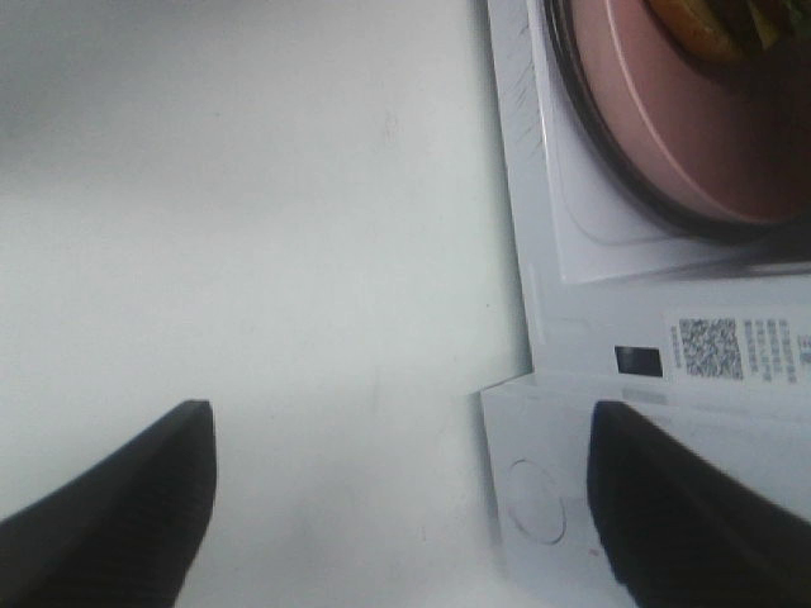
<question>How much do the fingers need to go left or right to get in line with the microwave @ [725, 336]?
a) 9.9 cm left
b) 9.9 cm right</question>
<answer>b</answer>
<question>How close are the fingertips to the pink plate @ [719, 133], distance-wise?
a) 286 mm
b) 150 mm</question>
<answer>a</answer>
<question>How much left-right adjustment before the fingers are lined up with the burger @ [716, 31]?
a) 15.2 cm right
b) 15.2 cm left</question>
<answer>a</answer>
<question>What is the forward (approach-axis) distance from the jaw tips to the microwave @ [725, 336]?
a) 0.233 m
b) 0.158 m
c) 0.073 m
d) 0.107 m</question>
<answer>c</answer>
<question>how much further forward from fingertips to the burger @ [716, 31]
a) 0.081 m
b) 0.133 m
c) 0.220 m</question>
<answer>c</answer>
